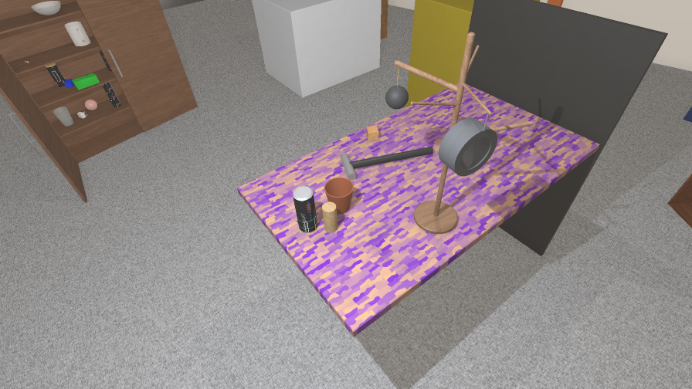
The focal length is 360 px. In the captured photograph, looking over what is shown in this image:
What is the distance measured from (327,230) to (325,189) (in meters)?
0.11

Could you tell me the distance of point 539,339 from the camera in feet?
4.58

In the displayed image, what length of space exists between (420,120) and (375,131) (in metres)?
0.22

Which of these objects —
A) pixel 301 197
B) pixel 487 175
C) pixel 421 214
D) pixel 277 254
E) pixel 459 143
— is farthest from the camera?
pixel 277 254

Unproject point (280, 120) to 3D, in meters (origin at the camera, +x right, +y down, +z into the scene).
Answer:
(-0.463, -0.529, 2.579)

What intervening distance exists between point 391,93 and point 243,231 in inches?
48.67

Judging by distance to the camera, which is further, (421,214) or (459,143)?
(421,214)

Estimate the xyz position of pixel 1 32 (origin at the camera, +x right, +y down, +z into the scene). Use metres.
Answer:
(-1.695, -0.795, 1.786)

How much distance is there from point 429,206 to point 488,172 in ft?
0.87

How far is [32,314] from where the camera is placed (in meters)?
1.55

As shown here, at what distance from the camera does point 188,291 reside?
1607 mm

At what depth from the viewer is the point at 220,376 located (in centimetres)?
134.4

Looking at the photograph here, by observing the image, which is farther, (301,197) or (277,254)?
(277,254)

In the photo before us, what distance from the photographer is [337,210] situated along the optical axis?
3.406ft

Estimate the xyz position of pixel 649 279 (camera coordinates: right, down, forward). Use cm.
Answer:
(130.7, 36.4, 156.3)

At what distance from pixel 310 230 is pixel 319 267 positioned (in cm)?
11.8

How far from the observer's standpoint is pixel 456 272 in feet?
5.32

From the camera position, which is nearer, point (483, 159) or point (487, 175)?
point (483, 159)

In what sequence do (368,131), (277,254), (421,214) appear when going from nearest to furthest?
(421,214) < (368,131) < (277,254)

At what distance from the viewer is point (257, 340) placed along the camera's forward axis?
1.44 m

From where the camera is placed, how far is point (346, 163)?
1.18 m

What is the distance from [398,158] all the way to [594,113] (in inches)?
26.39

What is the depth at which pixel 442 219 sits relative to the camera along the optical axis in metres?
1.00
